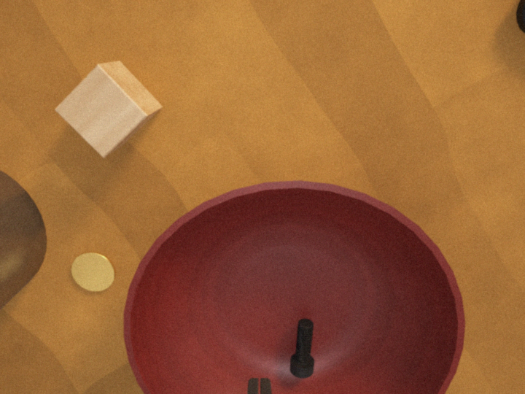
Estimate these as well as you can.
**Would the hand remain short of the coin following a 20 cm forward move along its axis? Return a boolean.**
False

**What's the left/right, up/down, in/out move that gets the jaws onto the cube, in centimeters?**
Left 5.9 cm, up 7.3 cm and forward 7.1 cm

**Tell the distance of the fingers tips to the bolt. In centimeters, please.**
9.5 cm

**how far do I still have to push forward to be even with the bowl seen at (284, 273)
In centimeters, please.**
9.0 cm

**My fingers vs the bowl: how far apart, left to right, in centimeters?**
Right 1.3 cm

